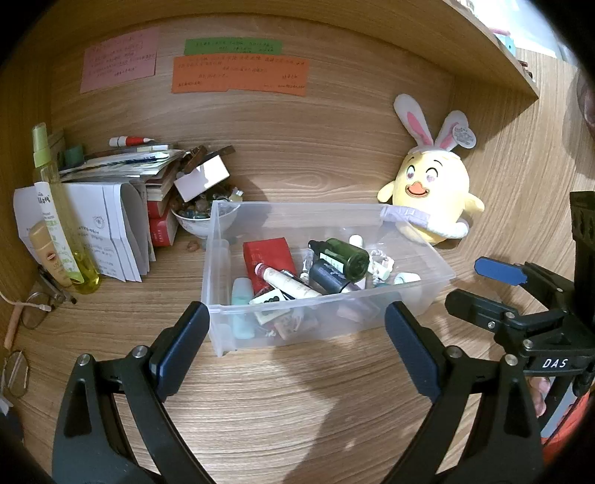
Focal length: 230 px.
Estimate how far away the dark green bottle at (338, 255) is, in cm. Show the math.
Real size ≈ 3.3 cm
Opposite edges: (331, 265), (348, 243)
Apparent size = √((348 − 331)² + (265 − 243)²) = 28 px
Depth = focal length × real size ÷ apparent size = 230 × 3.3 ÷ 28 = 27.1 cm
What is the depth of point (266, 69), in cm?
27.0
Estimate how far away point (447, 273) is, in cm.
22.0
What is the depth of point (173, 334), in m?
0.08
